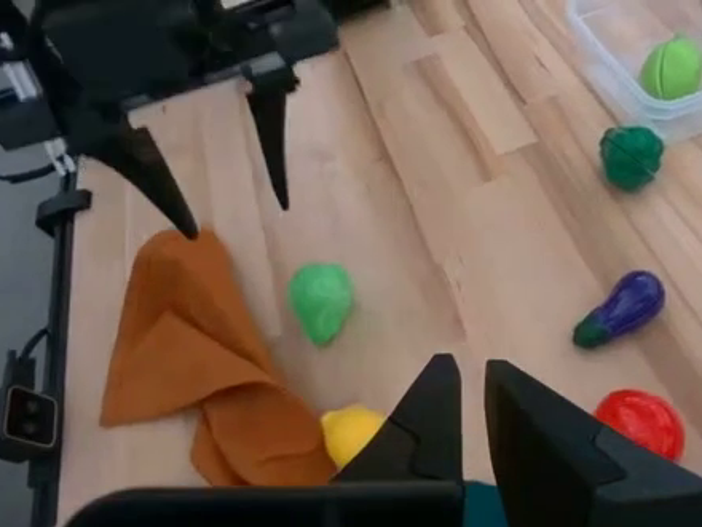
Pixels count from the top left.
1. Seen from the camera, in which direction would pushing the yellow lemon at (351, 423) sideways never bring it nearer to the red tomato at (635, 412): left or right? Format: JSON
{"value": "left"}
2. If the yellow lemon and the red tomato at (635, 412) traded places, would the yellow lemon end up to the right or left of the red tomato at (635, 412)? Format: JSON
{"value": "right"}
